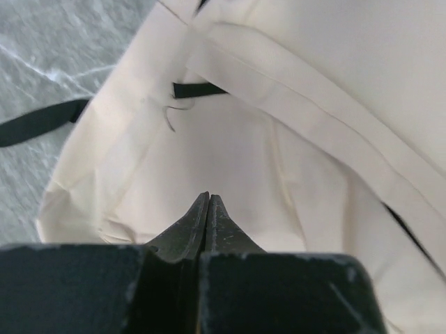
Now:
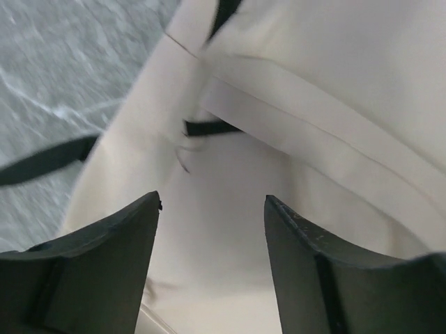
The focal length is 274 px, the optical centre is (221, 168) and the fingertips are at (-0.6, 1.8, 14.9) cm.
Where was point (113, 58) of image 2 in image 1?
[108, 24]
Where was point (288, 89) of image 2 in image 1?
[267, 54]
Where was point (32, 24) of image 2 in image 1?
out of view
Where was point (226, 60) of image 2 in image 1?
[214, 26]
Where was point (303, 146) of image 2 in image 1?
[277, 107]
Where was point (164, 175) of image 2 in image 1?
[151, 134]
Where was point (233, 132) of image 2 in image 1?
[216, 93]
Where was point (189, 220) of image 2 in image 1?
[171, 174]
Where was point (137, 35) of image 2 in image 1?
[132, 3]
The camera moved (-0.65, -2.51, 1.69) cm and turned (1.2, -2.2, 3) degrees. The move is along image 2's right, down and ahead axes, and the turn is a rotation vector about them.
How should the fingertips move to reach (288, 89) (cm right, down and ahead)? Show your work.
In image 1: (267, 54)
Lens distortion: small
With the camera's turn undone = (267, 54) rotated by (-1.2, 2.2, -3) degrees = (272, 57)
Parallax in y = 57 - 89 = -32 px
Pixels from centre = 57 - 168 = -111 px
Depth = (focal length * move down - pixels from centre * move ahead) / parallax = (274 * (-2.51) - (-111) * 1.69) / (-32) = (-687.74 - (-187.59)) / (-32) = -500.15 / (-32) = 15.6 cm
Right of the camera = (x - centre x) * depth / focal length = (288 - 221) * 15.6 / 274 = 3.8 cm
Down from the camera = (y - centre y) * depth / focal length = (89 - 168) * 15.6 / 274 = -4.5 cm
From the fingertips = (right, down, depth) - fingertips = (3.8, -4.5, 15.6) - (-0.6, 1.8, 14.9) = (4.4, -6.3, 0.7) cm
Is that point where the fingertips would close? no
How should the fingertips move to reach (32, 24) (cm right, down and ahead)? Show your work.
In image 1: out of view, so can't triangulate
Depth by eye ~ 25.9 cm
Right of the camera ~ -18.2 cm
Down from the camera ~ -13.9 cm
From the fingertips = (right, down, depth) - fingertips = (-18.2, -13.9, 25.9) - (-0.6, 1.8, 14.9) = (-17.6, -15.7, 11.0) cm
Is that point where the fingertips would close? no
